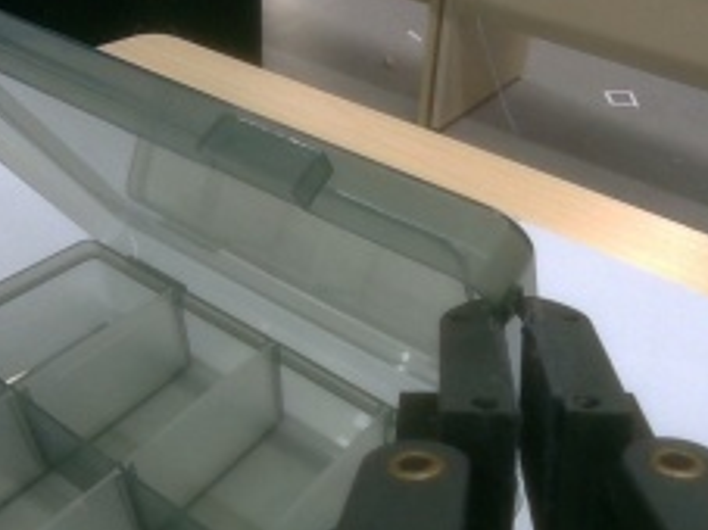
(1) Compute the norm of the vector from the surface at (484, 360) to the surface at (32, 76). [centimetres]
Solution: ~14.2 centimetres
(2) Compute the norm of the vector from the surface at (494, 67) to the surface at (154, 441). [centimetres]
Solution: ~189.8 centimetres
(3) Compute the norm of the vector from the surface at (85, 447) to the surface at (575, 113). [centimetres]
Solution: ~197.1 centimetres
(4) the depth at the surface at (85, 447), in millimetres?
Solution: ~209 millimetres
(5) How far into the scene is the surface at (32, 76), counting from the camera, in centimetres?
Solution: ~17.7 centimetres
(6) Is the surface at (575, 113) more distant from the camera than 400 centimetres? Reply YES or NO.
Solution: NO
